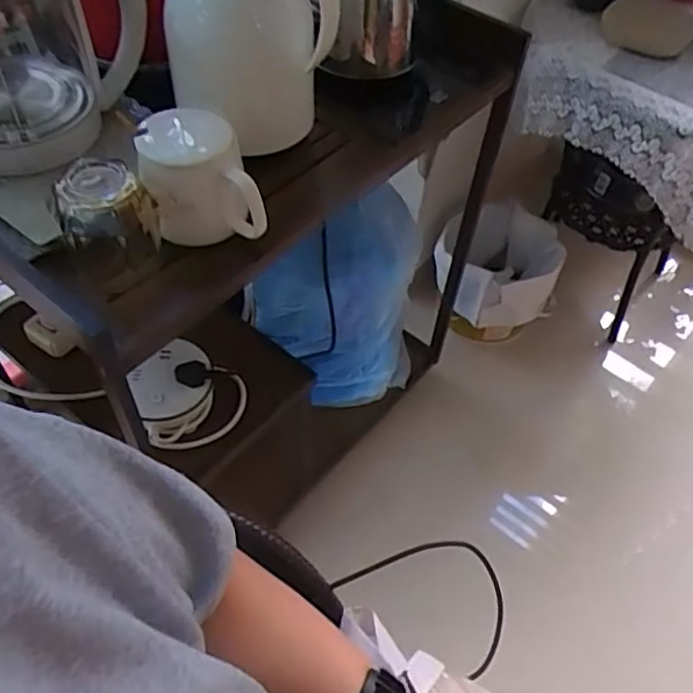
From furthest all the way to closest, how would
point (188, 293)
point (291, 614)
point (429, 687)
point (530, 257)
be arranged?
point (530, 257)
point (188, 293)
point (429, 687)
point (291, 614)

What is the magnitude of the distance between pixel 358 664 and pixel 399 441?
1.204m

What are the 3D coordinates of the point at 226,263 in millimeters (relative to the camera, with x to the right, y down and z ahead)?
(-108, -74, 585)

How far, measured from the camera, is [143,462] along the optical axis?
0.395 meters

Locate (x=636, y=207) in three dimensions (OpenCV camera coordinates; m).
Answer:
(0.521, -0.249, 1.174)

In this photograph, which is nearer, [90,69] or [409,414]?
[90,69]

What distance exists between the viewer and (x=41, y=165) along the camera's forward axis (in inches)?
23.55

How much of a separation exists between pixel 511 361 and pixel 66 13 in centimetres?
121.9

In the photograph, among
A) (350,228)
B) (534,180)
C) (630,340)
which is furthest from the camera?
(630,340)

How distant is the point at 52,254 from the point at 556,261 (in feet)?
3.021

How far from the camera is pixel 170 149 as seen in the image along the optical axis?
1.823 ft

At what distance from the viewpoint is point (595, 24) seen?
1.070 metres

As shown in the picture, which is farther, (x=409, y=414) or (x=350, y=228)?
(x=409, y=414)

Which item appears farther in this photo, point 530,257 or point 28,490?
point 530,257

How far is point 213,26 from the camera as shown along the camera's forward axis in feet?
1.889

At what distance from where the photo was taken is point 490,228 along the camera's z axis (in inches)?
52.31

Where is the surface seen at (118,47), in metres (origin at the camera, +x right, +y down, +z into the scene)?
(-0.217, -0.285, 0.622)

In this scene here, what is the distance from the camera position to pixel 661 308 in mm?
1761

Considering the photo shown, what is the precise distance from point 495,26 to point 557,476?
129.0 centimetres

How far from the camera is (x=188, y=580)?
40.3 cm

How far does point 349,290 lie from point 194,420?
296mm

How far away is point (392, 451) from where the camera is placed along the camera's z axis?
164.7cm

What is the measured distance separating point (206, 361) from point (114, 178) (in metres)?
0.309
